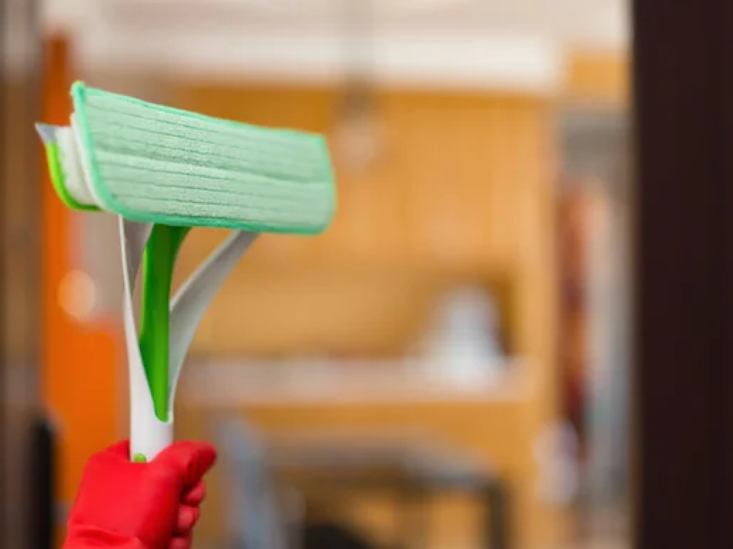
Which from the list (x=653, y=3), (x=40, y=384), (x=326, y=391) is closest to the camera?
(x=653, y=3)

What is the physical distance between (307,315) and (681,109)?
535 cm

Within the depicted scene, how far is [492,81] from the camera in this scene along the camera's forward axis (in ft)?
19.7

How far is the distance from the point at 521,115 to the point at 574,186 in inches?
66.2

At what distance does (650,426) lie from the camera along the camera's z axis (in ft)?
3.71

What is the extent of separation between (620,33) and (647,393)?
4.82 meters

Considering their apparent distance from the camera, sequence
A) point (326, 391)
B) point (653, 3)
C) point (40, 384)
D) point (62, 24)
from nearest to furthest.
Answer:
point (653, 3)
point (40, 384)
point (62, 24)
point (326, 391)

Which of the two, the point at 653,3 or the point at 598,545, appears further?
the point at 598,545

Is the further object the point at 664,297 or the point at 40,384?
the point at 40,384

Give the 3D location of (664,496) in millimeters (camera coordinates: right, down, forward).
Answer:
(313, 233, 1133)

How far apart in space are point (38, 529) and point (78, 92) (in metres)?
0.97

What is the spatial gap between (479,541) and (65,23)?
10.9 feet

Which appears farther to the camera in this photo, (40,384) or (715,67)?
(40,384)

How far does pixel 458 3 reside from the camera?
502cm

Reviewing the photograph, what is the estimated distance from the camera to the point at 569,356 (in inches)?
298

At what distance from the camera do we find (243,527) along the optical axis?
12.9ft

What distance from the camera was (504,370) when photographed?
596cm

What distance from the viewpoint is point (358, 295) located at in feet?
21.1

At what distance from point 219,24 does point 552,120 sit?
197cm

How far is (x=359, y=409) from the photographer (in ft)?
18.4

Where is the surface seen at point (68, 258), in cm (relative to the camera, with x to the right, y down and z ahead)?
(-138, -7, 500)

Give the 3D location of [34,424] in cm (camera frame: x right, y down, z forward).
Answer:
(-41, 19, 135)

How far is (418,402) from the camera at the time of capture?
18.6 feet
